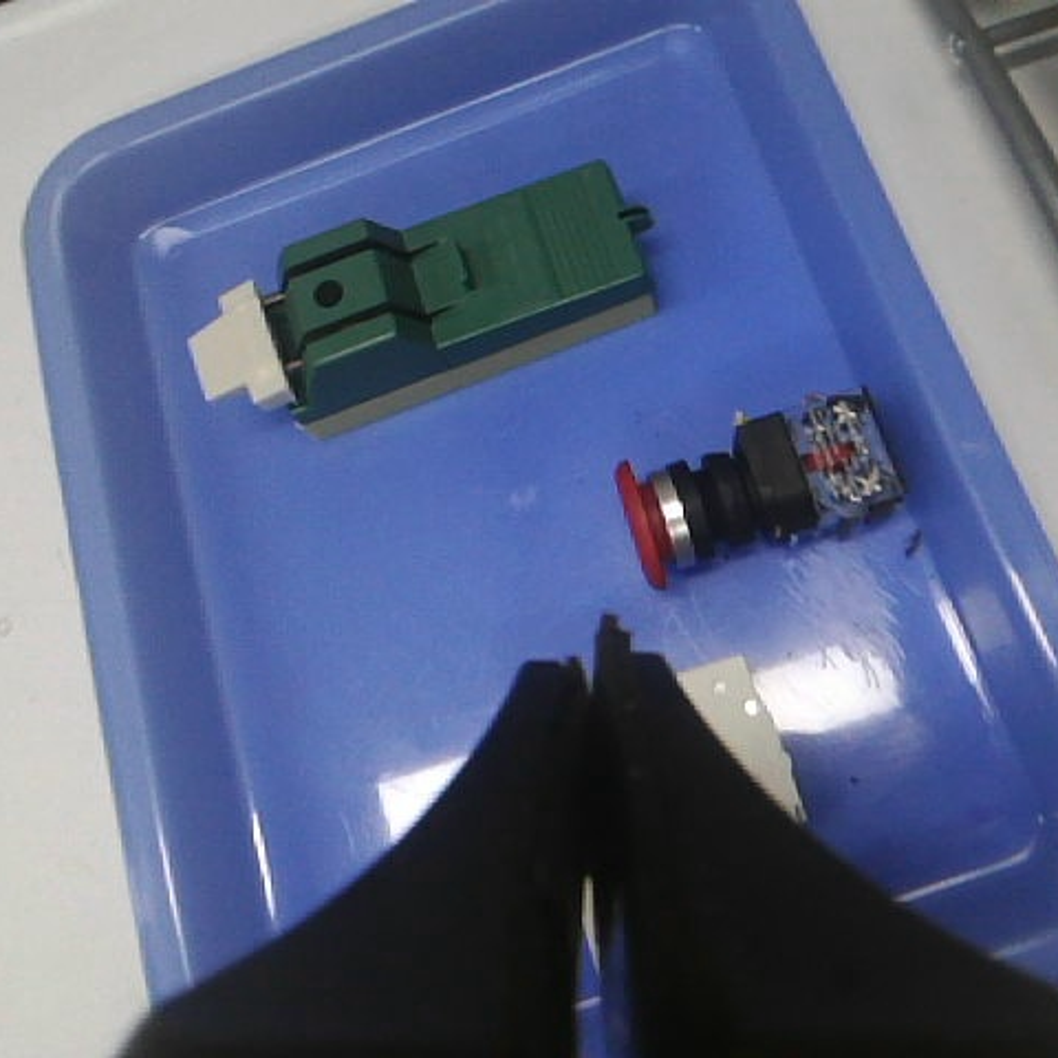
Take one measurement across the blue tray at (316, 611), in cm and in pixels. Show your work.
True size ≈ 26.5 cm
Opposite edges: (88, 605), (1002, 449)
Size in pixels = √((1002 − 88)² + (605 − 449)²) = 927 px
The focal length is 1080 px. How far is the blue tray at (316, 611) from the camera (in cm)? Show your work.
Depth = focal length × true size ÷ size in pixels = 1080 × 26.5 ÷ 927 = 30.9 cm
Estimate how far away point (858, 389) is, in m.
0.327
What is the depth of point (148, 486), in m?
0.346
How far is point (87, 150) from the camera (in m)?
0.361
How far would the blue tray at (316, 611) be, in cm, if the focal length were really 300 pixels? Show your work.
Depth = focal length × true size ÷ size in pixels = 300 × 26.5 ÷ 927 = 8.6 cm
